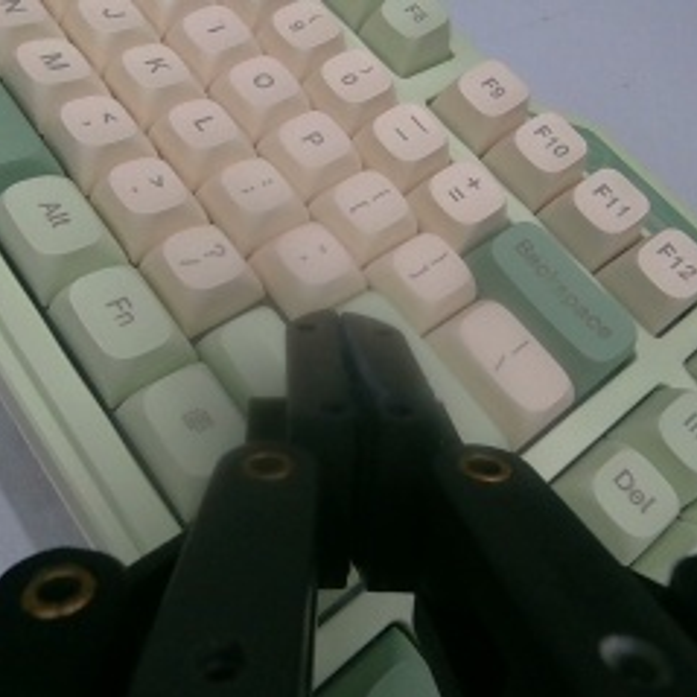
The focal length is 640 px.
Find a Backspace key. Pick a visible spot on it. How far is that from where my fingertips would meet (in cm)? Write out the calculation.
Where the fingertips would meet: pixel (337, 386), depth ≈ 11.2 cm
Backspace key: pixel (552, 298), depth ≈ 12.5 cm
Forward = object depth - fingertip depth = 12.5 - 11.2 = 1.3 cm
Right of the fingertips ≈ 4.4 cm
Down from the fingertips ≈ -1.7 cm
Straight-line distance = √(forward² + right² + down²) = √(1.3² + 4.4² + (-1.7)²) = 4.9 cm
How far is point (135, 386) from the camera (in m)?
0.10
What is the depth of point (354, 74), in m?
0.14
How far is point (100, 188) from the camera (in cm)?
12.1
